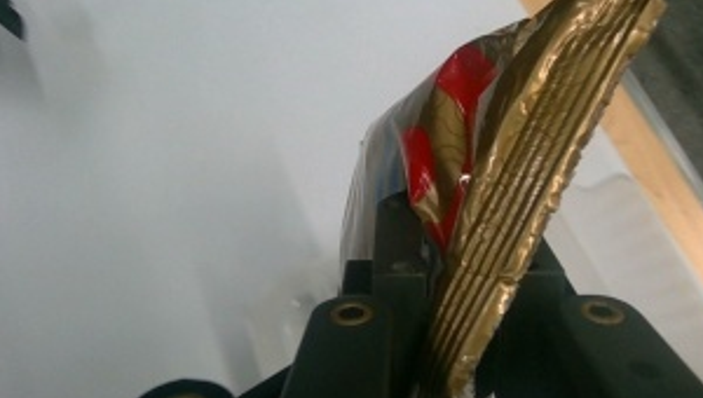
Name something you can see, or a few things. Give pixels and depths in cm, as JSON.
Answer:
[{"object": "bag", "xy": [528, 113], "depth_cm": 7.3}]

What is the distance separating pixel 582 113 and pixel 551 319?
30 mm

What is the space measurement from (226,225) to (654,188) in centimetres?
35.4

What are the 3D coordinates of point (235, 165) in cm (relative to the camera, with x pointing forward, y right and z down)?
(38.0, -8.3, -2.4)

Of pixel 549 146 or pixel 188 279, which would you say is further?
pixel 188 279

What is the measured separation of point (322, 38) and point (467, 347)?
15.21 inches

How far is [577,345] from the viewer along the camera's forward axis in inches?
2.52

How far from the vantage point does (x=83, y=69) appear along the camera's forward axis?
1.308 feet

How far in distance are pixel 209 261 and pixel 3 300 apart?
0.124 m

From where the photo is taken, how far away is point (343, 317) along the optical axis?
0.076 meters

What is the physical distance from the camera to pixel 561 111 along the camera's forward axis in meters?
0.070

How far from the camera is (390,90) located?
413mm

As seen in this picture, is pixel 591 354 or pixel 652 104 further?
pixel 652 104

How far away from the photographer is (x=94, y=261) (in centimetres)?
34.9

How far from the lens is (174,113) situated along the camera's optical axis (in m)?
0.391

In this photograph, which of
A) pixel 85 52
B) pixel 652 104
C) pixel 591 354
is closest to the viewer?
pixel 591 354

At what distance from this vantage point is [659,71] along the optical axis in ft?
4.160

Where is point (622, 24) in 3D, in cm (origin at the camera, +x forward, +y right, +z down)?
(6.7, 3.8, -2.4)
